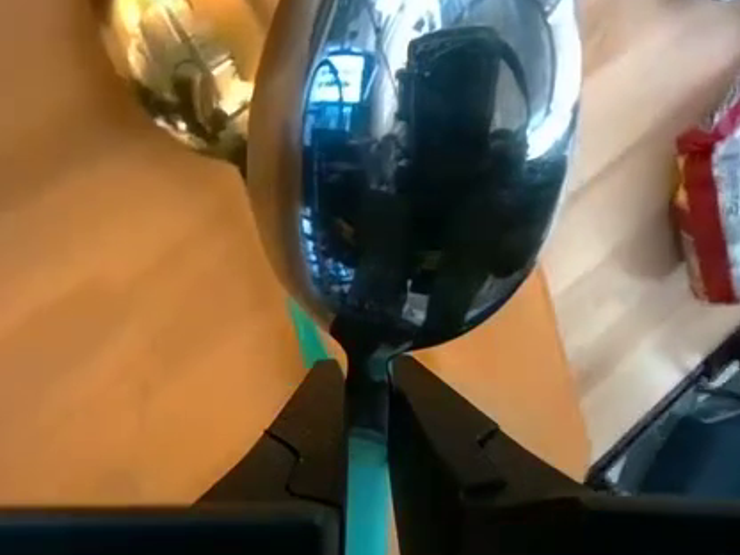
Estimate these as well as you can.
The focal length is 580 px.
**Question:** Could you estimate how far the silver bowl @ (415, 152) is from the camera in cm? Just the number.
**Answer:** 7.5

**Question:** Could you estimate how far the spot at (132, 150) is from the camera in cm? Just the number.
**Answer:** 14.9

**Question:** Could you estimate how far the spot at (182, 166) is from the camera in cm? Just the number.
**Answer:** 15.9

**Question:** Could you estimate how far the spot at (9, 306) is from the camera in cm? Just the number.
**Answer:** 14.5

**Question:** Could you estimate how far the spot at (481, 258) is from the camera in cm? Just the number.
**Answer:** 8.2

